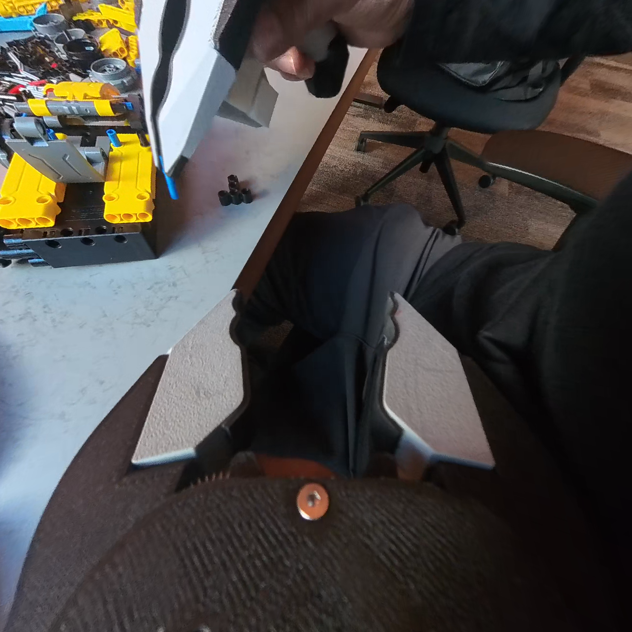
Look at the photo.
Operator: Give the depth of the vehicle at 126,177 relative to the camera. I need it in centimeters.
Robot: Approximately 15.8 centimeters
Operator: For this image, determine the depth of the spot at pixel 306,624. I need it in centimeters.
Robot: Approximately 3.7 centimeters
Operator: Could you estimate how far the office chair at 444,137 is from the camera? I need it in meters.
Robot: Approximately 0.960 meters
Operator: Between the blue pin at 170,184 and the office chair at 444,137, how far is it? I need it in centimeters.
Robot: Approximately 112.9 centimeters
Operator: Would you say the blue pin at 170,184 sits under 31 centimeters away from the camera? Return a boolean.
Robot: True
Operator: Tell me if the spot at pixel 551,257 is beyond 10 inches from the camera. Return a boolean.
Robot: False
